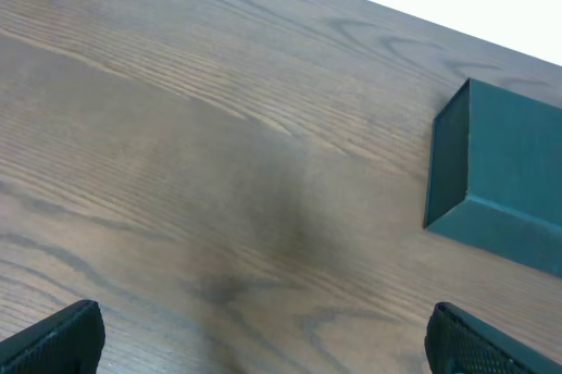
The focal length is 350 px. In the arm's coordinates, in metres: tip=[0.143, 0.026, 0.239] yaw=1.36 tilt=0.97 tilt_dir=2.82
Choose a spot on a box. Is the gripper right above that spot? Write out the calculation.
Box: pixel (516, 195)
Going straight down, the gripper lands at: (216, 368)
Offset right in the picture ~ 0.279 m
Offset up in the picture ~ 0.154 m
Picture right, in the arm's axes = (cos(yaw), sin(yaw)) = (cos(1.36), sin(1.36)) = (0.209, 0.978)
Picture up, in the arm's axes = (-sin(yaw), cos(yaw)) = (-0.978, 0.209)
Move = offset right * picture right + offset up * picture up = 0.279 * (0.209, 0.978) + 0.154 * (-0.978, 0.209) = (-0.092, 0.305) m
Target = tip + move = (0.143, 0.026) + (-0.092, 0.305) = (0.051, 0.331) m
Length of the move = sqrt((-0.092)**2 + 0.305**2) = 0.319 m
Lined up (within 0.02 m)? 0.319 >= 0.02, so no
